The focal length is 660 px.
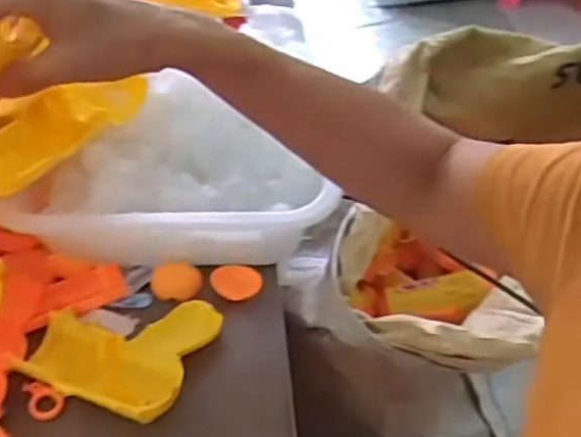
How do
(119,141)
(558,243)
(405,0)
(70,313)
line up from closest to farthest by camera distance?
(558,243)
(70,313)
(119,141)
(405,0)

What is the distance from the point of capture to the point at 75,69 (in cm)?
36.9

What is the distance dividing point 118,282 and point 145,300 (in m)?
0.028

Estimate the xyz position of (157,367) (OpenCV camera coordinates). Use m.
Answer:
(-0.103, 0.114, 0.504)

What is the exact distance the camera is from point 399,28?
277.2cm

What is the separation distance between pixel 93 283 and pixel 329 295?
207mm

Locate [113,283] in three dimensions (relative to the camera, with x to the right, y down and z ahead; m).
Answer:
(-0.153, 0.056, 0.564)

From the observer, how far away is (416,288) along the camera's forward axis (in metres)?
0.803

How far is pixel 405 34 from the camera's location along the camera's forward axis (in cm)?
279.3

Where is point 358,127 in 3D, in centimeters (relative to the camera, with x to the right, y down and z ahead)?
(4.3, -5.8, 42.1)

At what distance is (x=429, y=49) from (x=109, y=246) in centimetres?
46.7

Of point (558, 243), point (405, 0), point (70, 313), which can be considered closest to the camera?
point (558, 243)

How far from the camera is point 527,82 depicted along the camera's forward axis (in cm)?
87.4

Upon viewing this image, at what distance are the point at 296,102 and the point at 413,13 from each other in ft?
8.394

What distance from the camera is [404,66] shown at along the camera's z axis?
0.805 metres

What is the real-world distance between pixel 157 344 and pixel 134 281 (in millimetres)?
93

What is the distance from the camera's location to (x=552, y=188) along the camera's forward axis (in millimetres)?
337

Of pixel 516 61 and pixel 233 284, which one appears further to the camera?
pixel 516 61

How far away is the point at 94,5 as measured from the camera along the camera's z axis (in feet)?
1.184

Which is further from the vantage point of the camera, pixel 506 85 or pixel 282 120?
pixel 506 85

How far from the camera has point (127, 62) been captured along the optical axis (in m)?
0.373

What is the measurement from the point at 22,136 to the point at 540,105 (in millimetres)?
654

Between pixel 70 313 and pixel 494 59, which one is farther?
pixel 494 59
